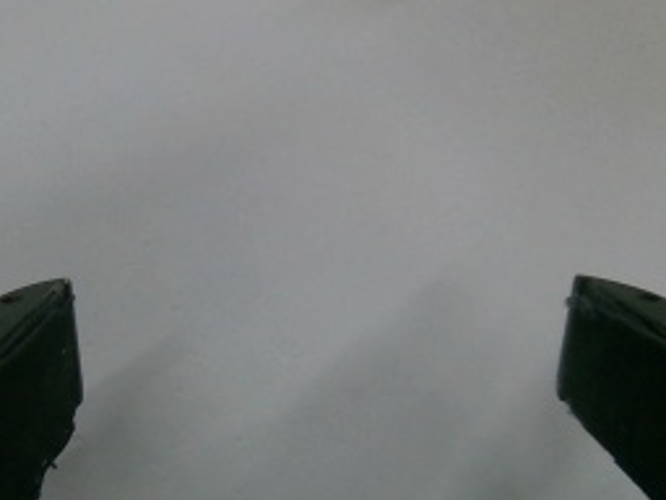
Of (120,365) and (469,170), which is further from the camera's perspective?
(469,170)

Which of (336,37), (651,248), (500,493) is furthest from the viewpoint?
(336,37)

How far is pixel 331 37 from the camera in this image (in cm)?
17.9

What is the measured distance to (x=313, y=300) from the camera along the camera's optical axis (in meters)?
0.13

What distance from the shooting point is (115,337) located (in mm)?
115

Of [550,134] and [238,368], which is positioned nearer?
[238,368]

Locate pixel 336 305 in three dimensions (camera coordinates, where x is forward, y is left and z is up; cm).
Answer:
(12.8, 0.0, -1.3)

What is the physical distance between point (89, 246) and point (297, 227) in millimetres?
50

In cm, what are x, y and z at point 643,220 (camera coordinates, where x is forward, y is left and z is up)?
(15.5, -7.8, 0.7)

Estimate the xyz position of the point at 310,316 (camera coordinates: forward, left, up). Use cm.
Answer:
(12.5, 0.5, -1.5)

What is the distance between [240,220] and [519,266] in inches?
2.66

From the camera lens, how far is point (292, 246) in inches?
5.30

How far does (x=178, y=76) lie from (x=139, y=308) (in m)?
0.07

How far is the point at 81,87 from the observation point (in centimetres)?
15.3

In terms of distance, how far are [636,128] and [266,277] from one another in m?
0.12

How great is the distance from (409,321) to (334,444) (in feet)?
0.11

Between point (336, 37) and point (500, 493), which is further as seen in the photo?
point (336, 37)

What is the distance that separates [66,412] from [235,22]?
0.438 feet

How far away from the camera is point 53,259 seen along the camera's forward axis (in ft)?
0.40

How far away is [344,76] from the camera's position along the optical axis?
17.0 centimetres

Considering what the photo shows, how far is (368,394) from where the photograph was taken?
118mm

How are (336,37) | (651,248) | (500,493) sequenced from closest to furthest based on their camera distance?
(500,493), (651,248), (336,37)

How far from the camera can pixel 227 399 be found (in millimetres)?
112
